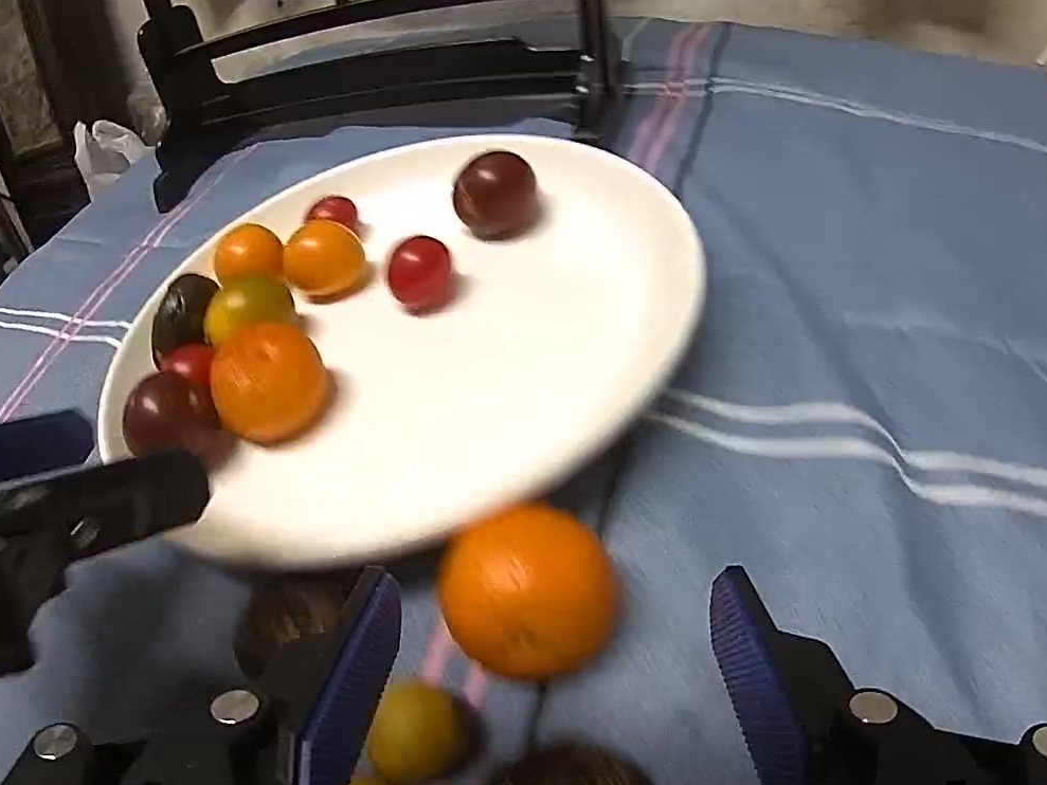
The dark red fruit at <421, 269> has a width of twenty-eight millimetres.
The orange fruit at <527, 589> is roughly forty-three millimetres across.
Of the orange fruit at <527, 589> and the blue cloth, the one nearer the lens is the orange fruit.
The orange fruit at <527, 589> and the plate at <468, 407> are ninety-nine millimetres apart.
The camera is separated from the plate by two hundred thirty-four millimetres.
